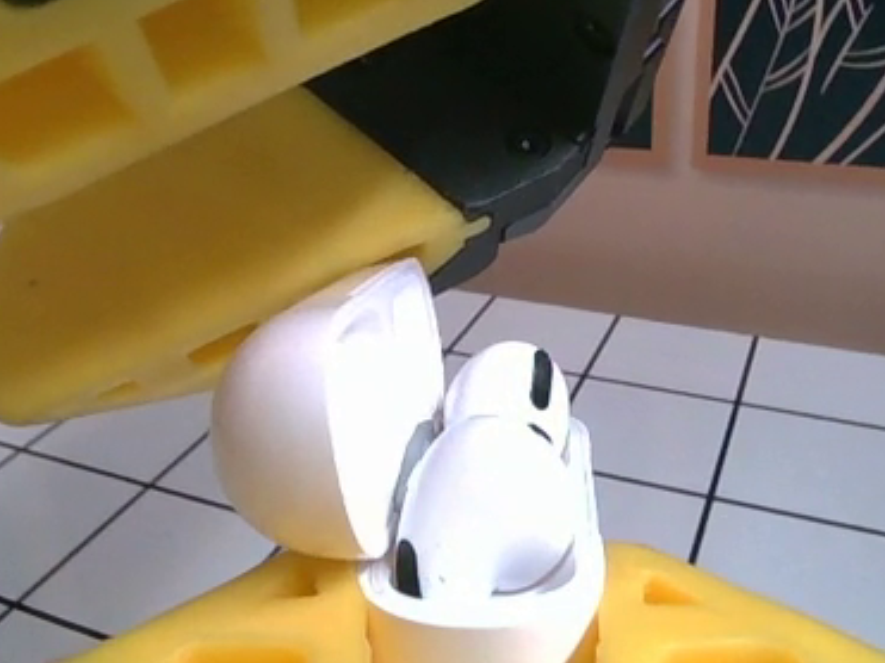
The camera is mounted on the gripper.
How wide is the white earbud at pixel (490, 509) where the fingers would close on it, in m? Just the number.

0.014

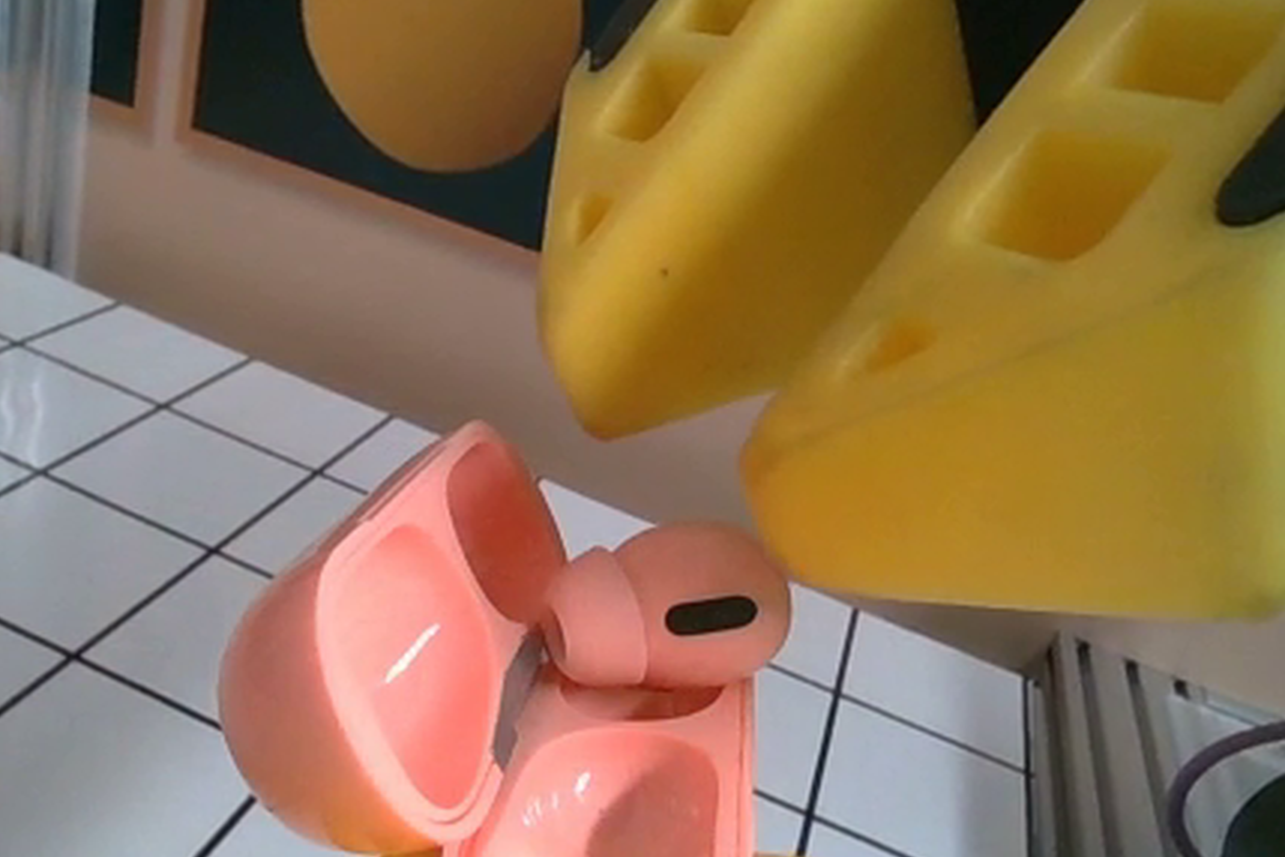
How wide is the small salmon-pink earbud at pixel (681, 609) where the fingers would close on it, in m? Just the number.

0.014

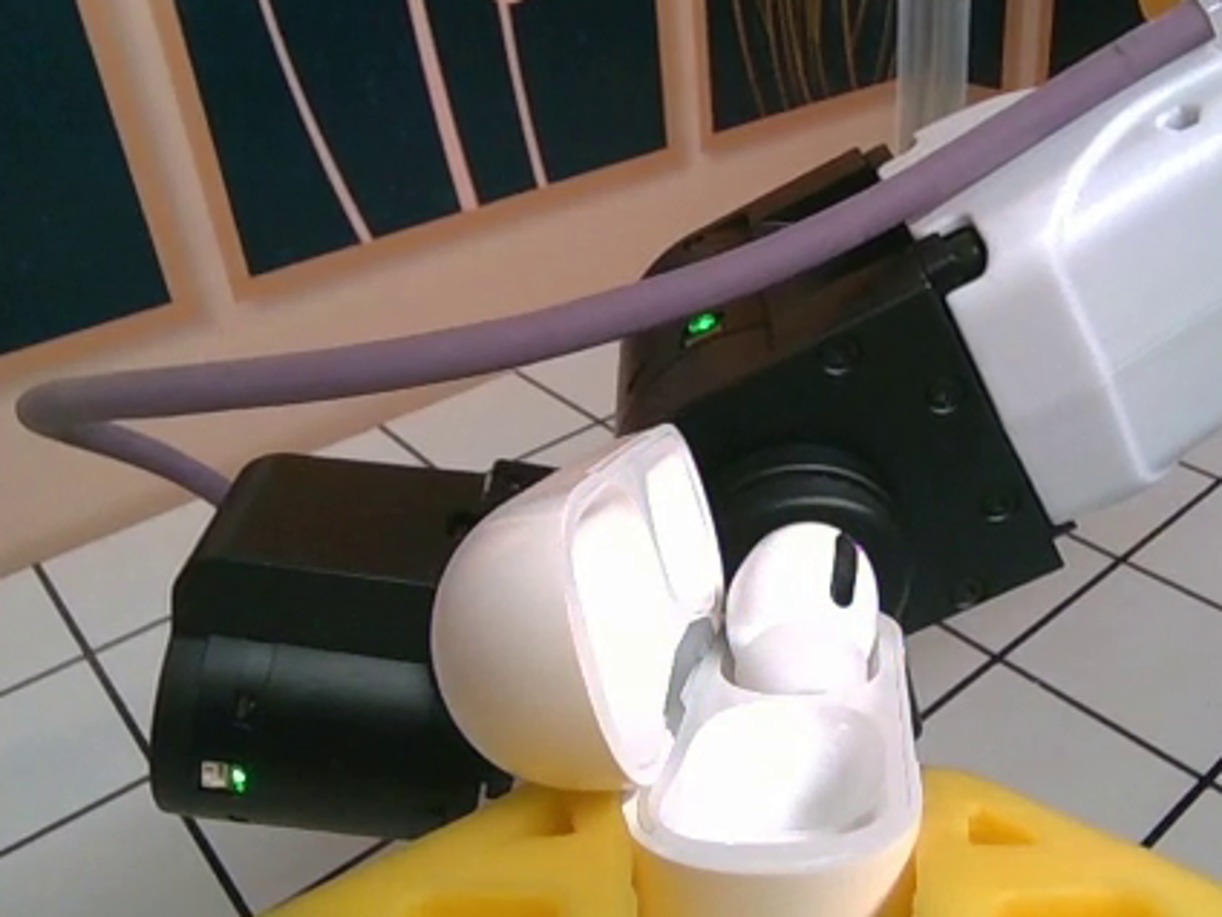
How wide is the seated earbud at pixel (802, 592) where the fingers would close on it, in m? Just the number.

0.015

